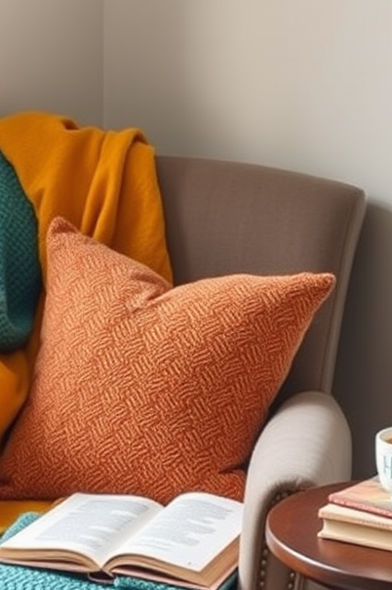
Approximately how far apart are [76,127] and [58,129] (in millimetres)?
68

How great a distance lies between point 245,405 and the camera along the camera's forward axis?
7.50ft

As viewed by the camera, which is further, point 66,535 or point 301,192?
point 301,192

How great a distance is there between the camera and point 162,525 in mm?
2060

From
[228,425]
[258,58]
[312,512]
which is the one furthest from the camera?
[258,58]

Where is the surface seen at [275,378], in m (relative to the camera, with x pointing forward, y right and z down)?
(2.30, 0.11, 0.12)

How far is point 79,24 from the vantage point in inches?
115

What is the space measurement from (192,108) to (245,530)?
108cm

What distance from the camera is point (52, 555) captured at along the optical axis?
78.7 inches

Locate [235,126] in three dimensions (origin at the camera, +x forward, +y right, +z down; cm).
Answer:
(276, 7, -28)

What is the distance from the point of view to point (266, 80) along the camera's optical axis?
269 centimetres

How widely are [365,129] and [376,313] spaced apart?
0.28m

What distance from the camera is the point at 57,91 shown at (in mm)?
2905

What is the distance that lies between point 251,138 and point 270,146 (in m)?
0.05

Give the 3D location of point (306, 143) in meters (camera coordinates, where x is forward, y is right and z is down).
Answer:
(2.64, 0.18, -0.24)

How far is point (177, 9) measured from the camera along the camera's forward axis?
2.83 m

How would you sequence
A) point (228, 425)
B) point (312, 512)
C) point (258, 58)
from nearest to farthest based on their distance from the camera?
1. point (312, 512)
2. point (228, 425)
3. point (258, 58)

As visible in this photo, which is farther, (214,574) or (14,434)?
(14,434)

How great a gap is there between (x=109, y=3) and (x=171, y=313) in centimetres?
85

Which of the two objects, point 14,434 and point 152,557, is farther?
point 14,434

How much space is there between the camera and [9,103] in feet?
9.26

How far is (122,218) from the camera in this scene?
8.56 ft

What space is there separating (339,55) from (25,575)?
1007 millimetres
